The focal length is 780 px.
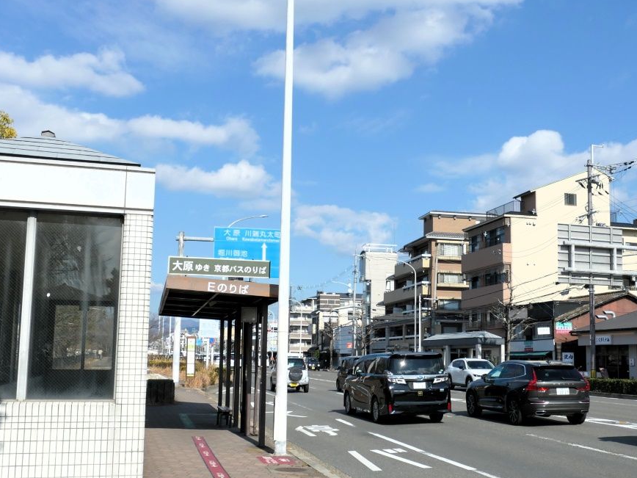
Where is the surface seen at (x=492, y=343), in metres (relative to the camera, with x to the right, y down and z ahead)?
(13.93, 8.32, 61.58)

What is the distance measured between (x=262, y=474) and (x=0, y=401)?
4864mm

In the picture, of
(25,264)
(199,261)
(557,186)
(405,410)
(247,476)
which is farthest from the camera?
(557,186)

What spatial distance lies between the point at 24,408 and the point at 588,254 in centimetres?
2995

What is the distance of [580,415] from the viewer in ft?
67.6

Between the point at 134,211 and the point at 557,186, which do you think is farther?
the point at 557,186

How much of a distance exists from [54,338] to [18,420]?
0.87m

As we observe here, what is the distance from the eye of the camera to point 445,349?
6941 cm

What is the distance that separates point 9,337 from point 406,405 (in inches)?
556

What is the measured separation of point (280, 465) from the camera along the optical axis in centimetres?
1261

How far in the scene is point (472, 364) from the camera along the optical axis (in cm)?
4013

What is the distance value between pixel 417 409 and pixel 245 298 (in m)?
6.92

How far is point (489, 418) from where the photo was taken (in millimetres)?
22825

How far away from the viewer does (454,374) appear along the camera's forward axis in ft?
134

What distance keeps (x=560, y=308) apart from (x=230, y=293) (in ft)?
161

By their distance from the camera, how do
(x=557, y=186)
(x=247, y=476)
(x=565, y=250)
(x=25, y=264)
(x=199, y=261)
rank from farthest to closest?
(x=557, y=186), (x=565, y=250), (x=199, y=261), (x=247, y=476), (x=25, y=264)

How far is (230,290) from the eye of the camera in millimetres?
14864

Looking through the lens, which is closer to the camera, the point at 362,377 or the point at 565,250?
the point at 362,377

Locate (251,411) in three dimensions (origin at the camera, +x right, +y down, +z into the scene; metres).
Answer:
(-1.48, 3.82, 17.27)

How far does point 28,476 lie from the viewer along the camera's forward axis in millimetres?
7687

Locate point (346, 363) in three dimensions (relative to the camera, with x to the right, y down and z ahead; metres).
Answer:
(1.30, 5.63, 35.29)

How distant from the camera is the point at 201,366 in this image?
56999 millimetres

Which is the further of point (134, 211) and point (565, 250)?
point (565, 250)
